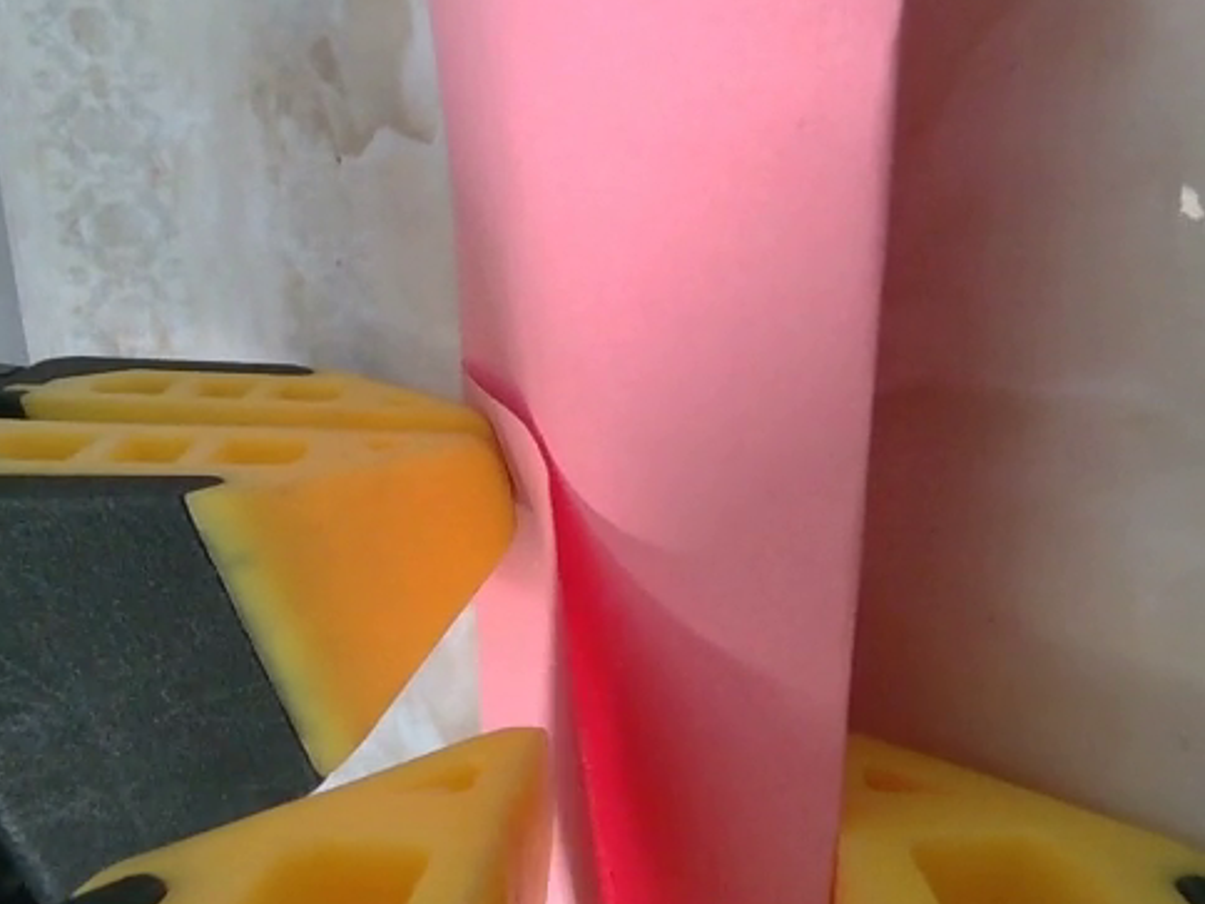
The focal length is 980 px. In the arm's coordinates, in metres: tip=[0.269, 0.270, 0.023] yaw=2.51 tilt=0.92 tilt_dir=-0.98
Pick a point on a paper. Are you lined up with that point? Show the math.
Paper: at (668, 170)
Going straight down, the gripper lands at: (676, 773)
Offset right in the image ≈ -0.001 m
Offset up in the image ≈ 0.056 m
Image right, in the arm's axes = (cos(yaw), sin(yaw)) = (cos(2.51), sin(2.51)) = (-0.807, 0.590)
Image up, in the arm's axes = (-sin(yaw), cos(yaw)) = (-0.590, -0.807)
Move = offset right · image right + offset up · image up = -0.001 · (-0.807, 0.590) + 0.056 · (-0.590, -0.807) = (-0.032, -0.046) m
New position = tip + move = (0.269, 0.270) + (-0.032, -0.046) = (0.237, 0.224) m
Length of the move = √((-0.032)² + (-0.046)²) = 0.056 m
Lined up (within 0.02 m)? 0.056 ≥ 0.02, so no
